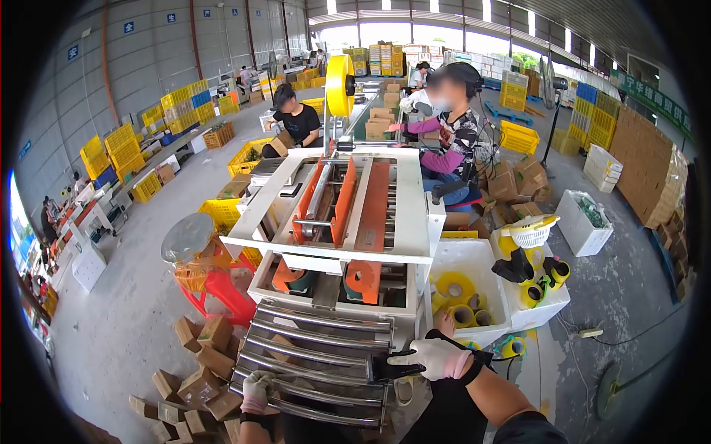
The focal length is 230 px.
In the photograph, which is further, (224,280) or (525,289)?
(224,280)

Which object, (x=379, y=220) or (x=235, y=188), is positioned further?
(x=235, y=188)

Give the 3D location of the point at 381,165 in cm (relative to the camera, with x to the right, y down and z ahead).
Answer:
(11.0, -23.2, 104.6)

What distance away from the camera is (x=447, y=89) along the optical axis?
42.02 inches

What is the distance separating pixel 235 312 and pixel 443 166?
4.443ft

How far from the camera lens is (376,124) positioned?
1745mm

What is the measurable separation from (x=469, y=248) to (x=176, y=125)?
22.187 ft

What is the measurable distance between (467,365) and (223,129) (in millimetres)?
4945

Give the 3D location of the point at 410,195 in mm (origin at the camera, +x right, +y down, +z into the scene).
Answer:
(150, -58, 646)

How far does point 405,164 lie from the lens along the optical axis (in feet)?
2.572

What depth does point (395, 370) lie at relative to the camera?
0.375 metres

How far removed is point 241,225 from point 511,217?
189.7 centimetres

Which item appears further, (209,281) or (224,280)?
(224,280)

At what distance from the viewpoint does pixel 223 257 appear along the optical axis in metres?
0.903

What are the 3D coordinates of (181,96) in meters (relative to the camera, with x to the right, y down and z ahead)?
(-4.755, -3.200, 4.033)

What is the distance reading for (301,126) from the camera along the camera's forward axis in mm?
2013

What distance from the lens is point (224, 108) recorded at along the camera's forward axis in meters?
6.914

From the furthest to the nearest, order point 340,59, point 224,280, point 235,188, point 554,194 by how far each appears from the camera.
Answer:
point 554,194 > point 235,188 > point 224,280 > point 340,59

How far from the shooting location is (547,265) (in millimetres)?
819

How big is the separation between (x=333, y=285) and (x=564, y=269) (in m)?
1.078

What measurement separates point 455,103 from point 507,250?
857mm

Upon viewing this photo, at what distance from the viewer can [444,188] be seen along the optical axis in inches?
23.28

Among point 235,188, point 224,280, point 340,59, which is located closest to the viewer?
point 340,59
